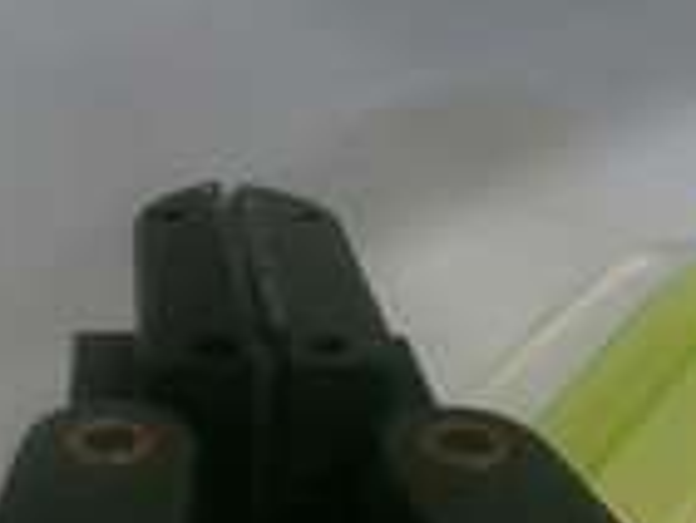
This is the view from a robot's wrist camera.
- How much greater is the camera distance to point column 180, row 259 than to point column 505, row 510?
Options: 4.6 cm | 1.5 cm | 8.1 cm | 2.6 cm
- 2.6 cm
- Please tell me the depth of point column 663, row 402 as seen from the camera.
Options: 31.4 cm | 125.3 cm | 62.7 cm | 15.7 cm
- 15.7 cm
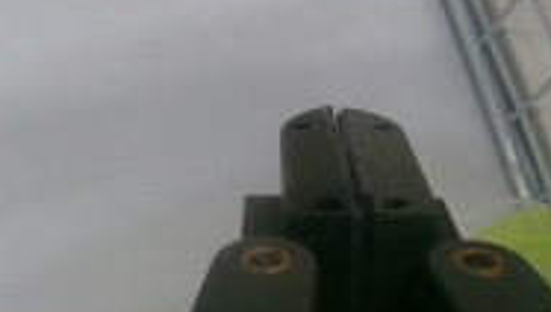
- Please tell me the depth of point column 299, row 251 as seen from the camera.
Options: 7.9 cm | 4.3 cm
- 7.9 cm
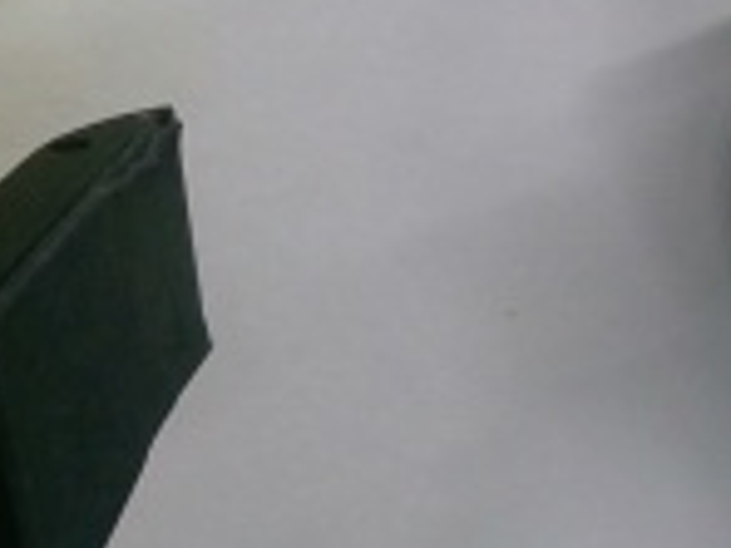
- Please tell me the depth of point column 585, row 486 as seen from the camera.
Options: 18.0 cm | 4.9 cm | 9.4 cm
- 18.0 cm
